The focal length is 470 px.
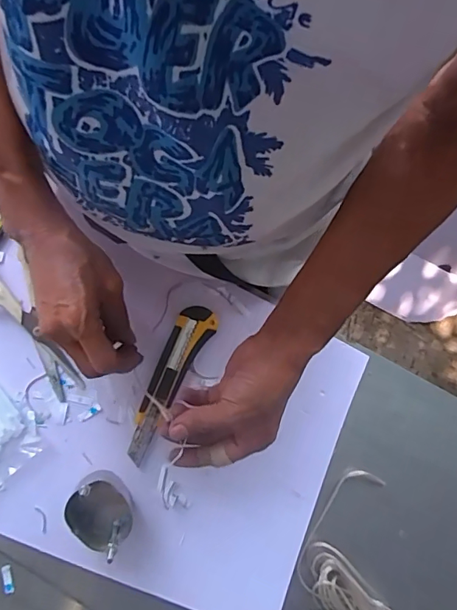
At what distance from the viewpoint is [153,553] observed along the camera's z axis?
1.543 ft

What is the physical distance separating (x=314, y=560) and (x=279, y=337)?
0.907ft

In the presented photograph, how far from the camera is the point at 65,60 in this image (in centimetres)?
24.2

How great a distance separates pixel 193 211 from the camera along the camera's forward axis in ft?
1.09

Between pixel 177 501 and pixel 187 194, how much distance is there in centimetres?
32.8

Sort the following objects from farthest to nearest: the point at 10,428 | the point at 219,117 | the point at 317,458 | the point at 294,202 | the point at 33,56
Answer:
the point at 317,458
the point at 10,428
the point at 294,202
the point at 219,117
the point at 33,56

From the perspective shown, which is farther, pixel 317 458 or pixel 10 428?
pixel 317 458

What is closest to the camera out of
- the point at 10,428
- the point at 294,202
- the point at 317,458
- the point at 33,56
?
the point at 33,56

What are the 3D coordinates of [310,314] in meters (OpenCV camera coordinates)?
(0.067, 0.008, 0.390)

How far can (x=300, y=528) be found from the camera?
0.51 metres

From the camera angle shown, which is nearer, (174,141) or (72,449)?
(174,141)

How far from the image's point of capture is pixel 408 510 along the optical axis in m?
0.54

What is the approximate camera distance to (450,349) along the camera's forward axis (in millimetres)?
1436

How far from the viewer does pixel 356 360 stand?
0.55 m

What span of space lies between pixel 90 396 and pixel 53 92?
0.31 metres

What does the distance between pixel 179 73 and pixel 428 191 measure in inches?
8.69

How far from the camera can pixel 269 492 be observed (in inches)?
20.09

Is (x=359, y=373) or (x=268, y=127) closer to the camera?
(x=268, y=127)

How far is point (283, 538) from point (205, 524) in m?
0.09

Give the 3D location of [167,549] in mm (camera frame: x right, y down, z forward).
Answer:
(-63, 247, 475)

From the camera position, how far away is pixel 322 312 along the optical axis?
0.39 m

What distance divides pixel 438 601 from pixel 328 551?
14.0cm

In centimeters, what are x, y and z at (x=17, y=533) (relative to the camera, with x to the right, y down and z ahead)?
(-20.7, 22.4, 45.5)
